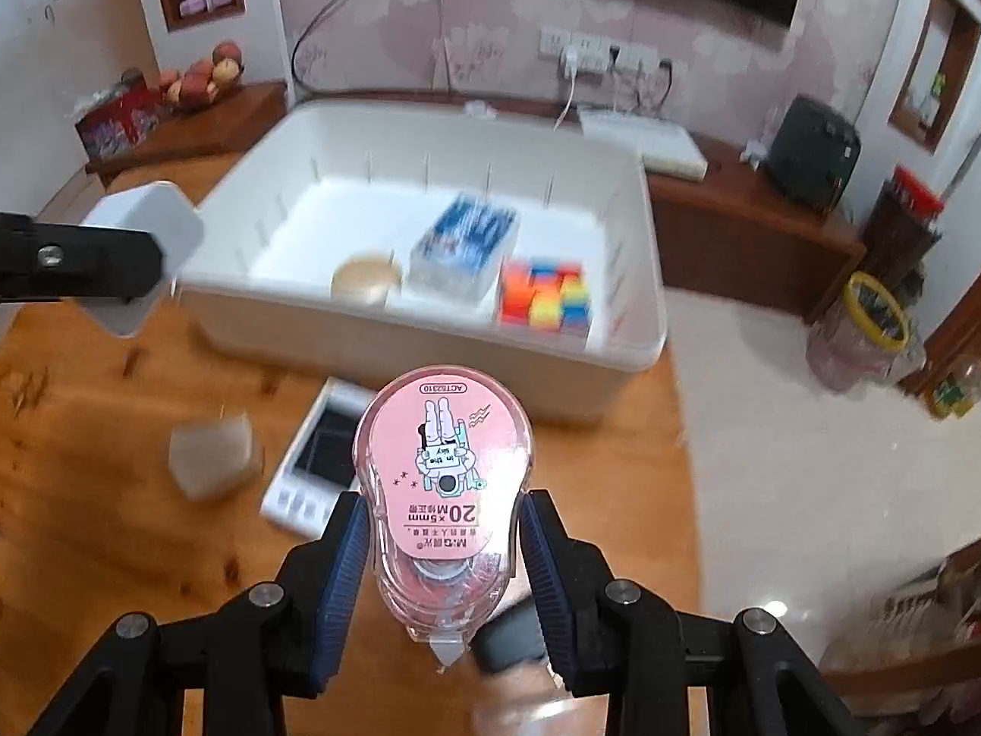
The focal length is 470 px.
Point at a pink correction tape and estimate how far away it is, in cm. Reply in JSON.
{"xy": [446, 454], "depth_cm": 11.0}
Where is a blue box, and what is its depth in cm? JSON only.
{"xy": [465, 245], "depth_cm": 32.7}
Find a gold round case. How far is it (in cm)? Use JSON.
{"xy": [366, 278], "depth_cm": 33.2}
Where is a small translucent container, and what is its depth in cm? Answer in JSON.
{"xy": [212, 454], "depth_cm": 24.8}
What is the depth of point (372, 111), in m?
0.36
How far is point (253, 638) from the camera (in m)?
0.06
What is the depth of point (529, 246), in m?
0.37
